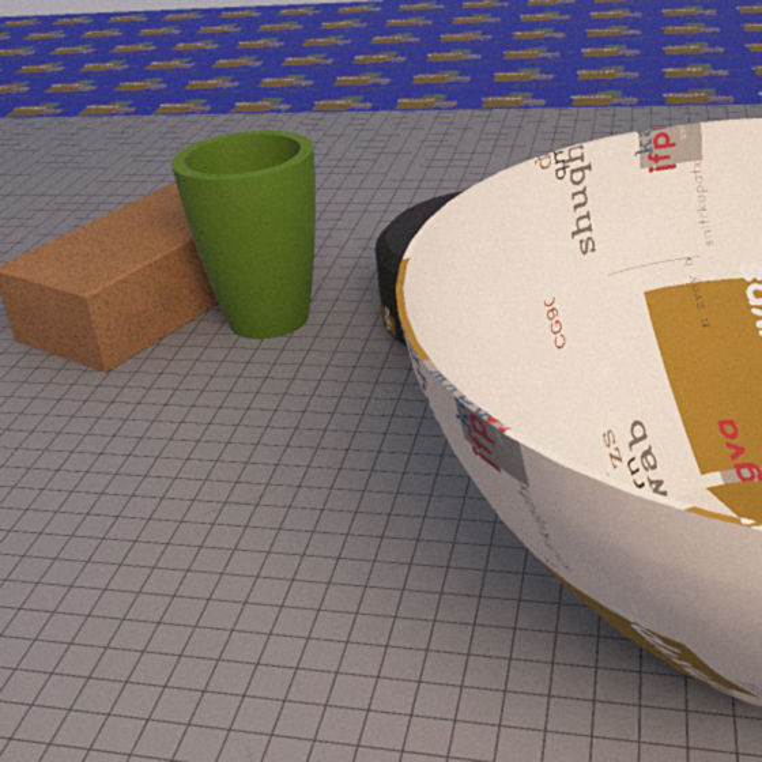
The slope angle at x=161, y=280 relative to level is 90°.
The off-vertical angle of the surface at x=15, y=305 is 0°.
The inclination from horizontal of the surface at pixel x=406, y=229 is 0°.
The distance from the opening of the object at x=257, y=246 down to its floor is 6.0 centimetres.
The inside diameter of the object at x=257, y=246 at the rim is 4.1 centimetres.
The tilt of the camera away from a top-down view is 59°.
